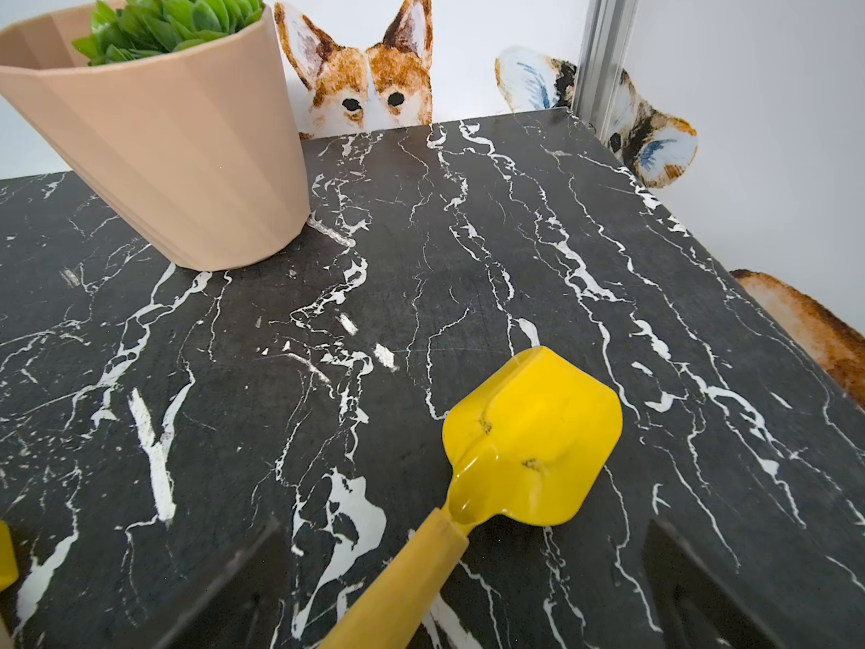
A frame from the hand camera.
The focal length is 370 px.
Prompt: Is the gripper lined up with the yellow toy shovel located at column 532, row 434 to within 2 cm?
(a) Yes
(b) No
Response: b

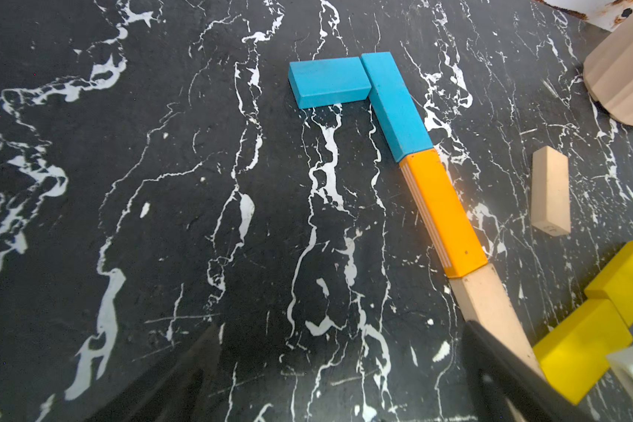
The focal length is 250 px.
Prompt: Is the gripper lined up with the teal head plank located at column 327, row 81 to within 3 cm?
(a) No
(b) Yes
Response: a

